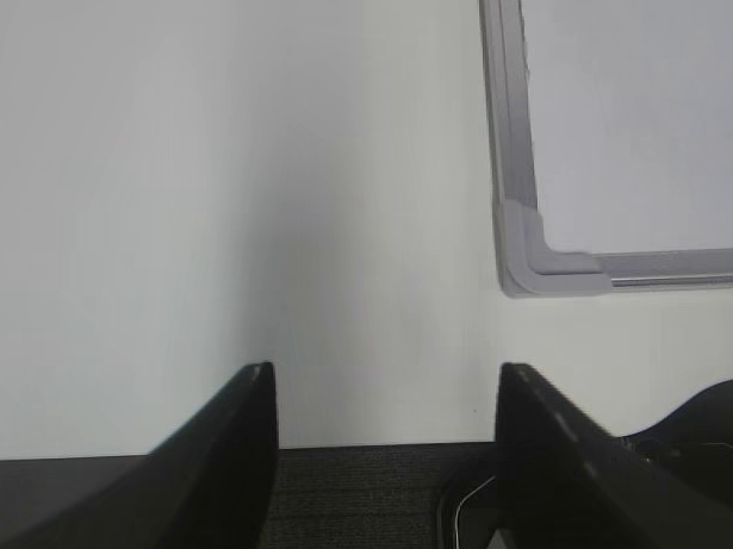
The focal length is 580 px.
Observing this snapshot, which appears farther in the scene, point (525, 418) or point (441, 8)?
point (441, 8)

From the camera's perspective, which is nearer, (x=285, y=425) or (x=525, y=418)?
(x=525, y=418)

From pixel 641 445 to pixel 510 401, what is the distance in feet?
0.63

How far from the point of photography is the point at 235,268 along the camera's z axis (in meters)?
0.29

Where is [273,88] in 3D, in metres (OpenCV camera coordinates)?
(-0.049, -0.098, 0.306)

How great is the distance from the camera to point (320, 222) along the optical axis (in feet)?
0.96

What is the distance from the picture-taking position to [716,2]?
291 millimetres

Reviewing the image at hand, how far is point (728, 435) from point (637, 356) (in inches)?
1.93

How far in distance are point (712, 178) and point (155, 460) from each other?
282 mm

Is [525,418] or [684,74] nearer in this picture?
[525,418]

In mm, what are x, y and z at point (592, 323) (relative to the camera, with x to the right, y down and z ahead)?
(104, 22, 274)

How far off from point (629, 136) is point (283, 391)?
207 millimetres

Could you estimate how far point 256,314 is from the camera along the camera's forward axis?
0.944ft

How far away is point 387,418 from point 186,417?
9.6 cm

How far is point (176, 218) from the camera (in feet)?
0.98

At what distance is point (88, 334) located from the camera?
29.3cm

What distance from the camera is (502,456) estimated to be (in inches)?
4.43

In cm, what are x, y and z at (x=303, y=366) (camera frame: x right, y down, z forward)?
(-3.0, 4.4, 28.2)

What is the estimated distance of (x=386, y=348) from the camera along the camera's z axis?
11.00 inches

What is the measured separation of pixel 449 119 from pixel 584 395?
147mm

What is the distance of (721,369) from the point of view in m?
0.27
